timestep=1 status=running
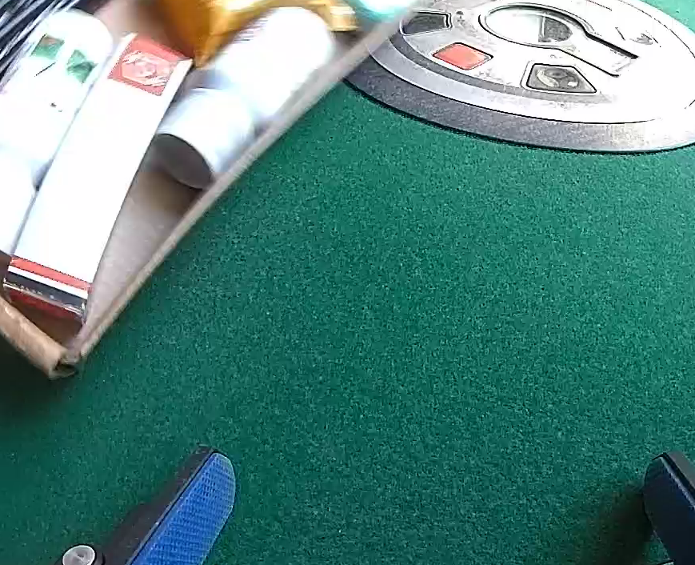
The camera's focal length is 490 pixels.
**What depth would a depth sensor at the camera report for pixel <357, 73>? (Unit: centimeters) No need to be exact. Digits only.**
22

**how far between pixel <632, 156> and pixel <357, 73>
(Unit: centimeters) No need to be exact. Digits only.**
13

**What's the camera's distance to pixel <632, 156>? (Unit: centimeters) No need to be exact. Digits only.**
17

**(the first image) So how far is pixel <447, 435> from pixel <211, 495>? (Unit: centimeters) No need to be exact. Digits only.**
6

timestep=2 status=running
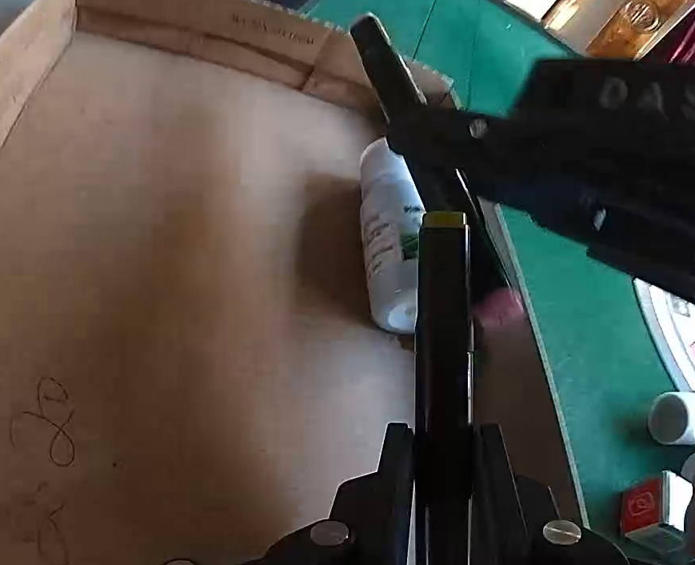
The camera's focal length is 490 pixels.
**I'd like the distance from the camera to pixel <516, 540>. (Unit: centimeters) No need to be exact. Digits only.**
7

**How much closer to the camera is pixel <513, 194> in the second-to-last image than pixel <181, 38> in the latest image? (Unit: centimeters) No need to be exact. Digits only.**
5

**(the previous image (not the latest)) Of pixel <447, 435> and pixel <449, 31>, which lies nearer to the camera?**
pixel <447, 435>

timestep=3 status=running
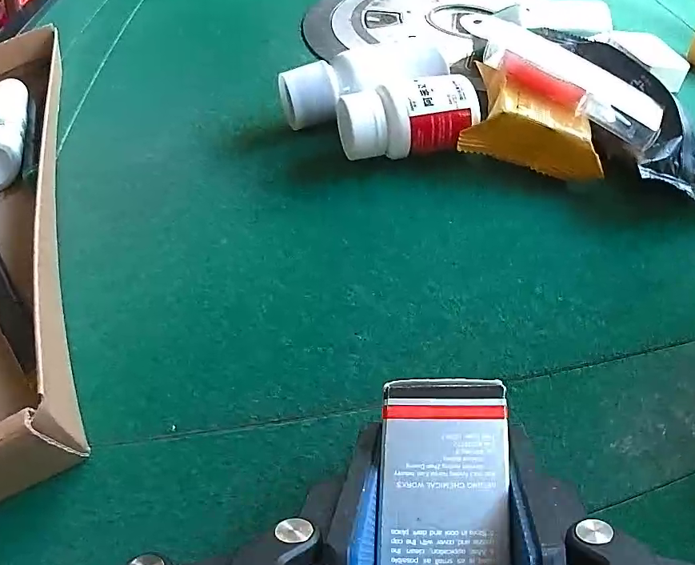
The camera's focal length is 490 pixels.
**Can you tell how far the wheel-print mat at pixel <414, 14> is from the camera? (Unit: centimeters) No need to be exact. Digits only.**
32

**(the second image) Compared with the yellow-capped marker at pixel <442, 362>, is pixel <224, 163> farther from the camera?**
yes

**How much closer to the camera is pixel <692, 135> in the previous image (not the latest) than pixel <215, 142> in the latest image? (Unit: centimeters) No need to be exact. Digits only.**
17

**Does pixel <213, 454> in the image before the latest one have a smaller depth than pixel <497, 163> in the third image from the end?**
yes

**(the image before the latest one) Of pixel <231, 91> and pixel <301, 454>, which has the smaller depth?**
pixel <301, 454>

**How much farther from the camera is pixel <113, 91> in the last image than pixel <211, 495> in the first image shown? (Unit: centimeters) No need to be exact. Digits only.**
17

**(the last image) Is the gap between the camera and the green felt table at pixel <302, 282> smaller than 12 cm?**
no

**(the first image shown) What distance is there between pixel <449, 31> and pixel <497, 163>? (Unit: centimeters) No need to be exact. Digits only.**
12

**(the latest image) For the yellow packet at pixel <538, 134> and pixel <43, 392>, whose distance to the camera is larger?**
yellow packet at pixel <538, 134>

